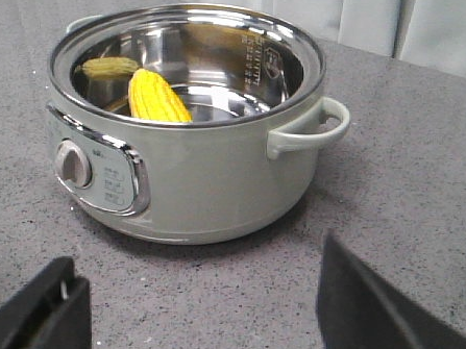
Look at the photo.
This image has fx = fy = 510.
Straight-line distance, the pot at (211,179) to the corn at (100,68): 18.7 cm.
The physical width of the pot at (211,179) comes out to 23.4 cm.
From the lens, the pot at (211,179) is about 37.8 cm away.
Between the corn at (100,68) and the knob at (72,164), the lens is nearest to the knob.
